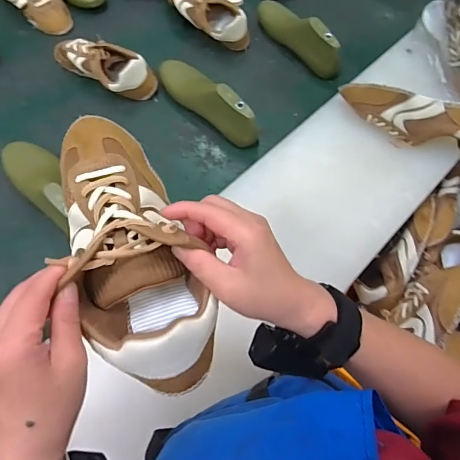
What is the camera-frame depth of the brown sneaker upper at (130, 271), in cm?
32.3
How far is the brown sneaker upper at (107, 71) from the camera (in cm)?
80.4
